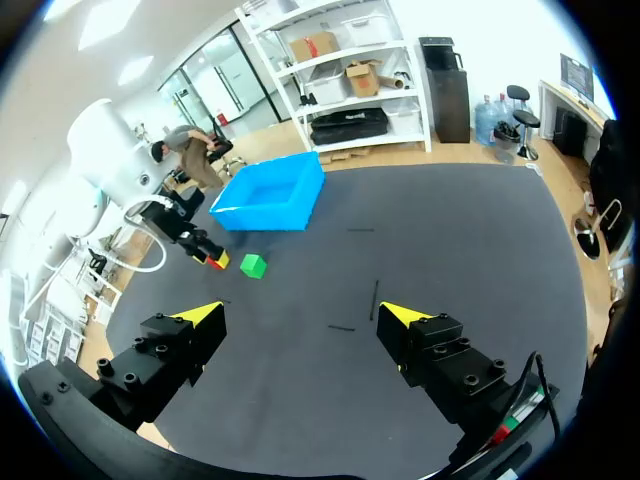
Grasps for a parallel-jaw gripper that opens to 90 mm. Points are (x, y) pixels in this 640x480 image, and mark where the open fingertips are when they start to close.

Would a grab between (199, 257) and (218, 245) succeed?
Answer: No

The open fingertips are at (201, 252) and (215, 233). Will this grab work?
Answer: Yes

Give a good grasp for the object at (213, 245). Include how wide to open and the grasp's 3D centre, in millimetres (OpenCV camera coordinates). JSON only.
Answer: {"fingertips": [[202, 257], [207, 232]], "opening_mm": 65, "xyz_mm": [-187, 21, 352]}

